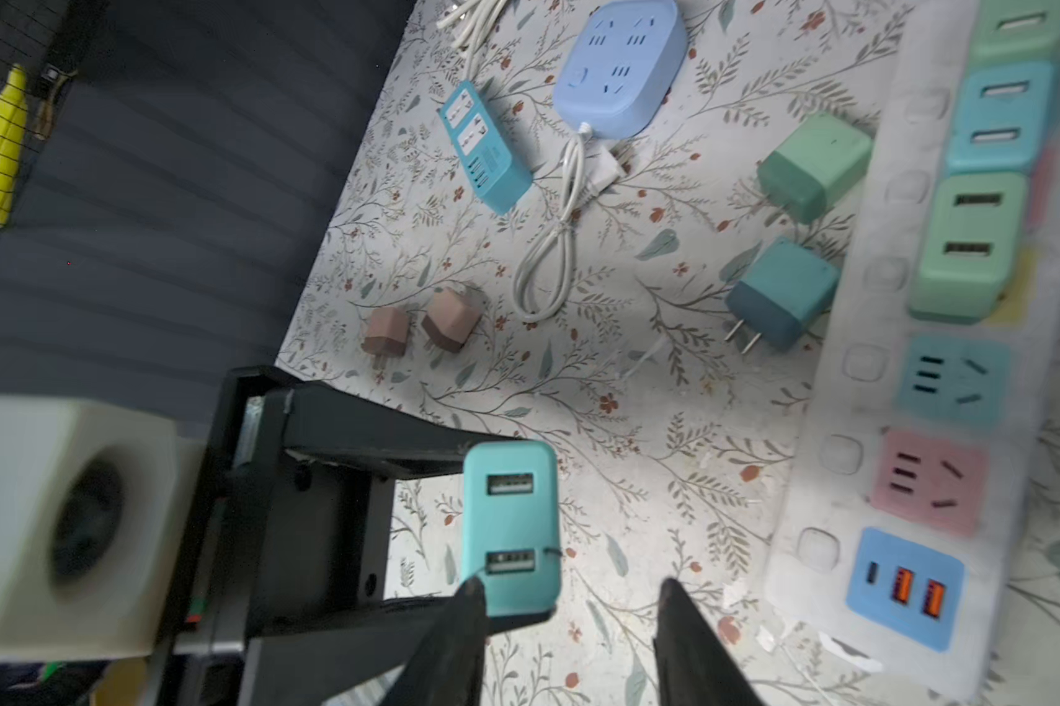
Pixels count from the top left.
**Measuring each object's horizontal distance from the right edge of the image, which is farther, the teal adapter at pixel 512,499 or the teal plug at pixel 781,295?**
The teal adapter

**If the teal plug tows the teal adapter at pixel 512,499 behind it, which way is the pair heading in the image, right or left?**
Right

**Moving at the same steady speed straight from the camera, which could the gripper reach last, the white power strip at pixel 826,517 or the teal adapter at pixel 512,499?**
The white power strip

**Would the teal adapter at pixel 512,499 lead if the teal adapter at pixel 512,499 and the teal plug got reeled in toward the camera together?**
Yes

